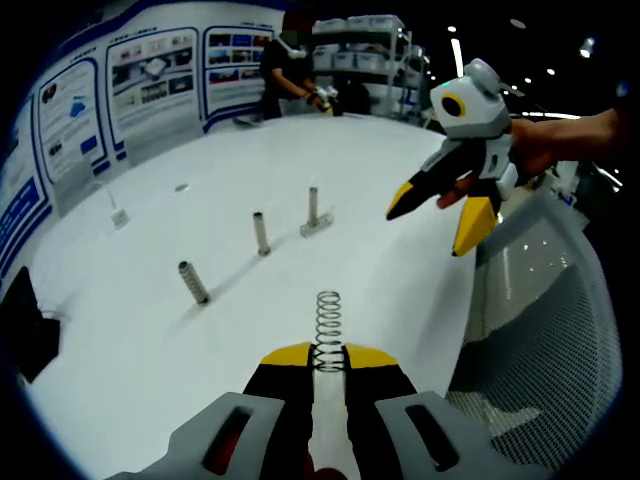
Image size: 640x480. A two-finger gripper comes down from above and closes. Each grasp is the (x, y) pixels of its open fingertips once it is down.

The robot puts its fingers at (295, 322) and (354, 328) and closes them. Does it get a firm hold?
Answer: No

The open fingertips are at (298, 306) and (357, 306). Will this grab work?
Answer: Yes

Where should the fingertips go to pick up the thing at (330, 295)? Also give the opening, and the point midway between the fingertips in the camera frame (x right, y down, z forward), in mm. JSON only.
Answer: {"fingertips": [[305, 308], [350, 309]], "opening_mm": 46, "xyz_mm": [5, 65, 209]}

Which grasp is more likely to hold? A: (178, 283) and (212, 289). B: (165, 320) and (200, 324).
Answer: A

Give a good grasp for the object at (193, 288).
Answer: [[181, 294], [209, 275]]

